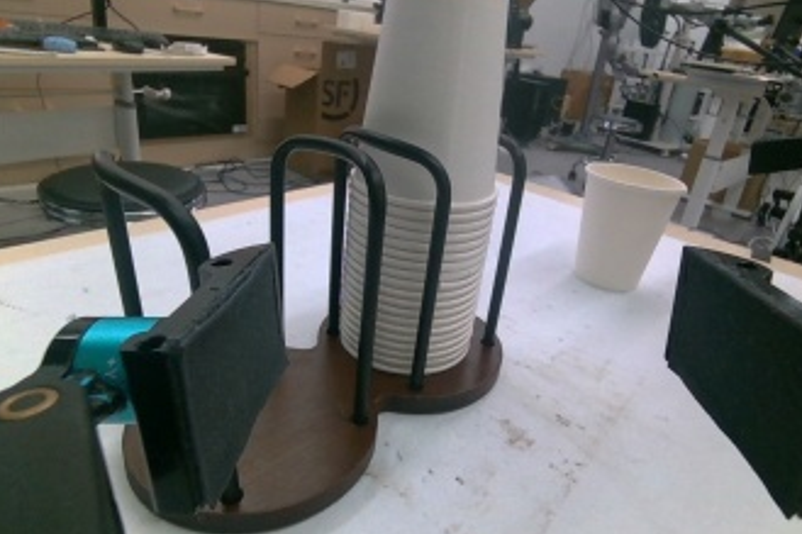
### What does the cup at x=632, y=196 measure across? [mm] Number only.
61

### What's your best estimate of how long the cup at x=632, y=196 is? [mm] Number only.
109

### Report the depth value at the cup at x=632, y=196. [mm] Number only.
393

